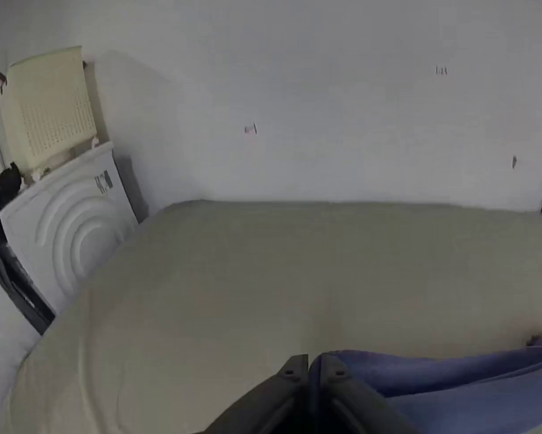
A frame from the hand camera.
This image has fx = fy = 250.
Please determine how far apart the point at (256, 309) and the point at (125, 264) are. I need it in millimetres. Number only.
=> 482
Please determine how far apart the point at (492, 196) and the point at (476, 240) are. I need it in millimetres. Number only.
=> 345
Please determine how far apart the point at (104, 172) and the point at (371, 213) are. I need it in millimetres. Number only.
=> 1024
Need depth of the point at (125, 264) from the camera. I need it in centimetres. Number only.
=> 69.8
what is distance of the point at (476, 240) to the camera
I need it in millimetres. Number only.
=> 530
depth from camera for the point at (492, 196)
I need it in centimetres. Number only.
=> 69.7
